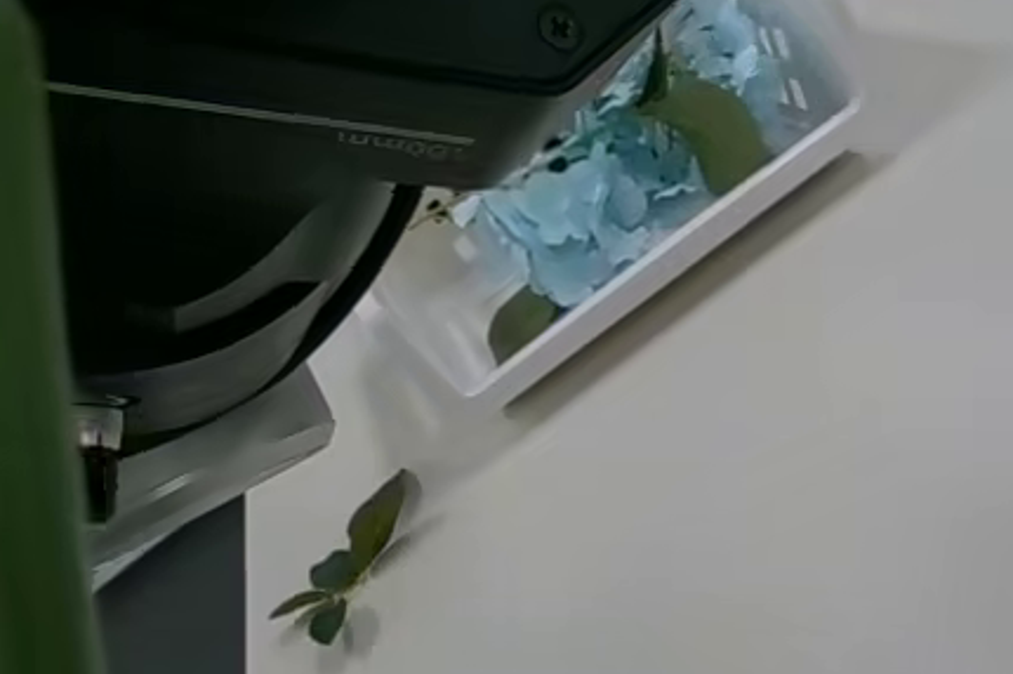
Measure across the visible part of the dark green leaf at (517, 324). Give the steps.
Physical size ≈ 5.5 cm
Edges: (493, 350), (544, 298)
Size in the image = √((544 - 493)² + (350 - 298)²) = 73 px
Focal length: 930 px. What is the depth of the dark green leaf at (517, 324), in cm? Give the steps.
Distance = focal length × physical size / size in the image = 930 × 5.5 / 73 = 70.1 cm
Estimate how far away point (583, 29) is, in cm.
8.8
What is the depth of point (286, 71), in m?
0.080
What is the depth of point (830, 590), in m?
0.397
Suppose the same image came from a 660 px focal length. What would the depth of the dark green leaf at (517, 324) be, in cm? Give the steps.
Distance = focal length × physical size / size in the image = 660 × 5.5 / 73 = 49.7 cm
